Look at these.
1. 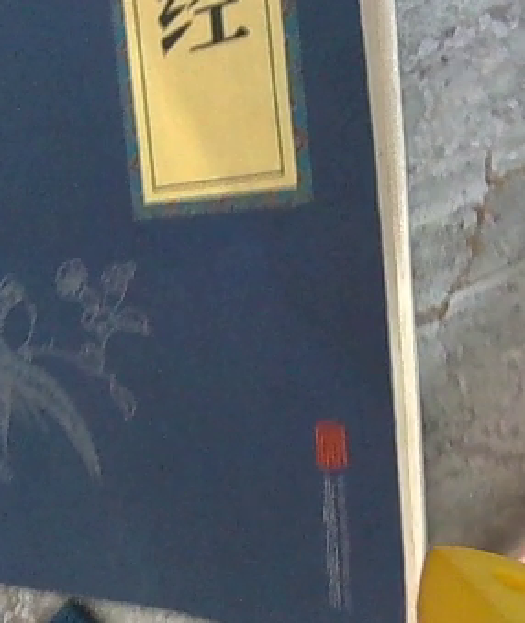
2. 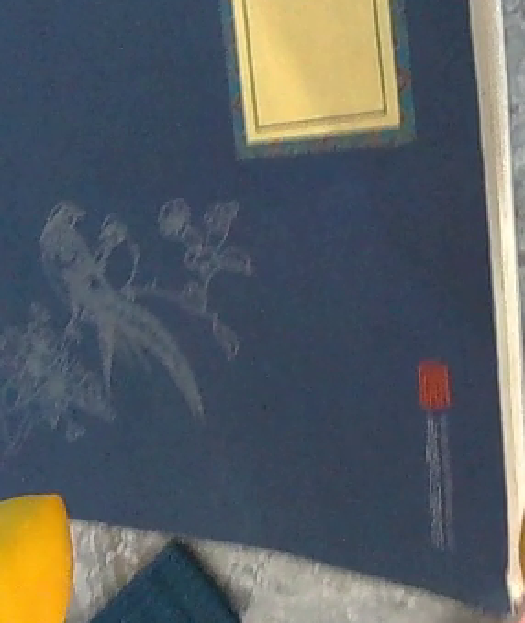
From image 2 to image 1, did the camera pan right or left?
right
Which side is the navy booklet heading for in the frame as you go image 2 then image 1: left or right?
left
